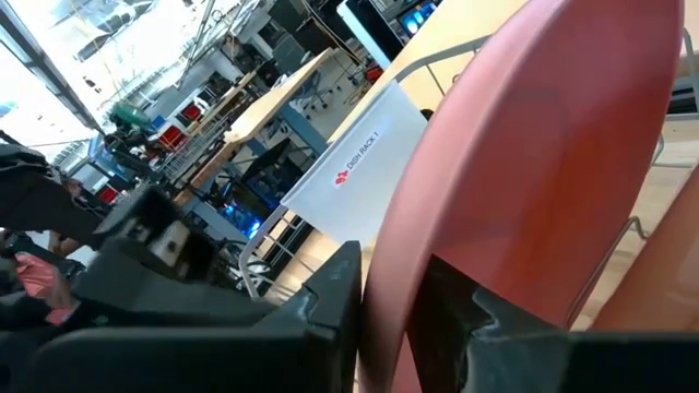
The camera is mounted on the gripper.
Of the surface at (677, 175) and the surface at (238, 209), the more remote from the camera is the surface at (238, 209).
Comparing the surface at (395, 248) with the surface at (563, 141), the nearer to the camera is the surface at (395, 248).
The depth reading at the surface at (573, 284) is twenty centimetres.
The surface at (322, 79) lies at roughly four hundred eighty-two centimetres from the camera.
